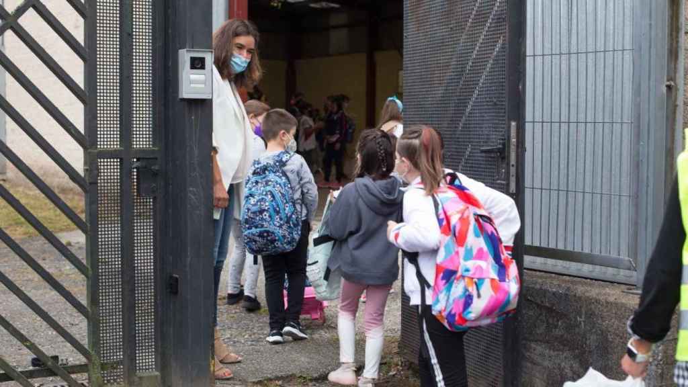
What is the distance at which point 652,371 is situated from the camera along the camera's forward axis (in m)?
4.06

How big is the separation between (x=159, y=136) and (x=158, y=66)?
35cm

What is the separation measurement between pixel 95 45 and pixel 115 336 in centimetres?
143

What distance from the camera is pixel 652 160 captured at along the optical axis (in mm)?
4234

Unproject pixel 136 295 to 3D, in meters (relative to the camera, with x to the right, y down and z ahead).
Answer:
(-1.04, 0.51, 4.44)

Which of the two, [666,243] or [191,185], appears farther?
[191,185]

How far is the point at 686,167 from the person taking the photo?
2.38m

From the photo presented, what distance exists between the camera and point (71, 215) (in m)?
4.23

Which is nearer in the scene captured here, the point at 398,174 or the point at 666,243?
the point at 666,243

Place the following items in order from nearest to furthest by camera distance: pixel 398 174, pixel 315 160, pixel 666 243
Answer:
pixel 666 243 < pixel 398 174 < pixel 315 160

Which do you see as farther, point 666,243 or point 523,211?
point 523,211

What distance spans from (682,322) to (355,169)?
10.1ft

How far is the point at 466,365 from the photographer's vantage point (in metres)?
4.77

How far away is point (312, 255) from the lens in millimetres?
5777

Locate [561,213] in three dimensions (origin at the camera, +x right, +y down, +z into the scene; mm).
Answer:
(1183, 108, 4824)

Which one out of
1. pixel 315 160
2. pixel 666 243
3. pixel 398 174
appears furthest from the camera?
pixel 315 160

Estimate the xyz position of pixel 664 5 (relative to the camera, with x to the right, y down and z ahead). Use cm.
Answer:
(151, -89, 418)

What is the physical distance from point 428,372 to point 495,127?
1258 mm

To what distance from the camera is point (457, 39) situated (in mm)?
4812

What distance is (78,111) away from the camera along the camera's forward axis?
13445 millimetres

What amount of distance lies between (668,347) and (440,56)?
198 centimetres

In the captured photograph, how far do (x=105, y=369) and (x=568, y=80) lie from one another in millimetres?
2835

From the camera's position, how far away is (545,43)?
491 cm
